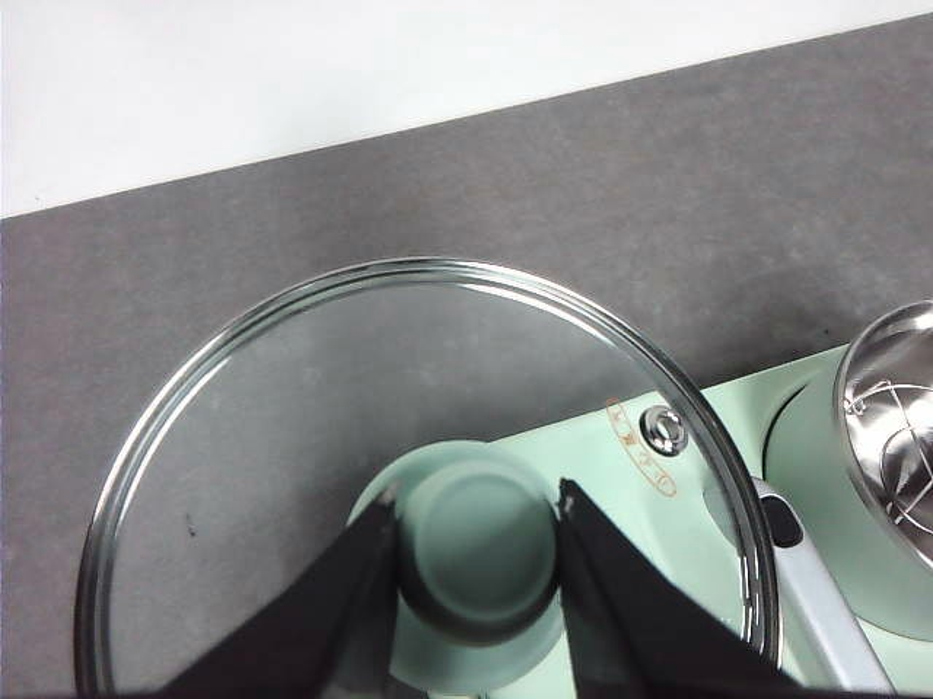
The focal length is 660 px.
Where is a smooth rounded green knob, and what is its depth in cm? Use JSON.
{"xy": [477, 546], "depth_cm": 10.5}
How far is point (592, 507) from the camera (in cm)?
10.9
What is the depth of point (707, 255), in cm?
51.6
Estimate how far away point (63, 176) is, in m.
0.498
